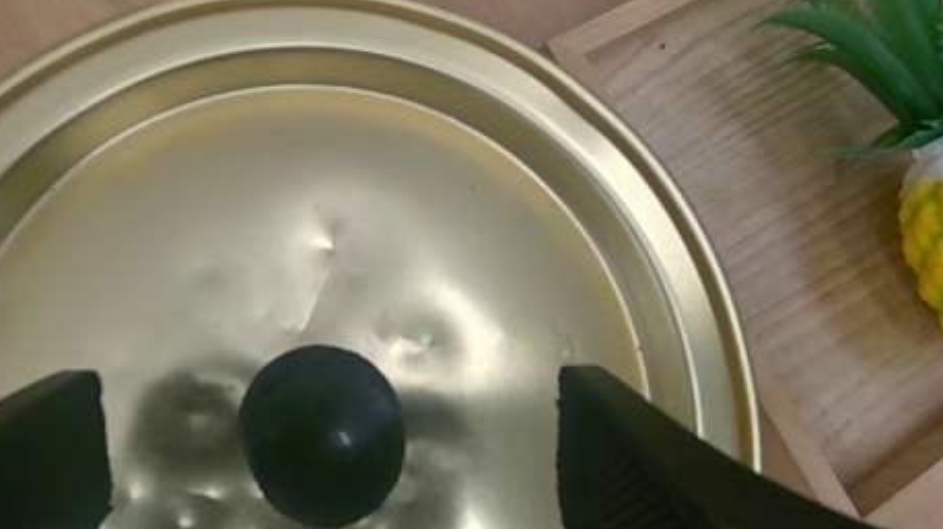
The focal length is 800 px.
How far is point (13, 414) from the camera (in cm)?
9.5
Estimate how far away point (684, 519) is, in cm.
7.3
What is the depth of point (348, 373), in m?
0.128
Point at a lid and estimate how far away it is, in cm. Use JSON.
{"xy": [361, 204], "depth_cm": 15.6}
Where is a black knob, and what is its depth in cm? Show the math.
Position in the image: (322, 431)
Edge pixels: (241, 438), (404, 438)
Apparent span = 404 - 241 = 163 px
True span ≈ 2.5 cm
Distance = focal length · true span / apparent span = 800 · 2.5 / 163 = 12.3 cm
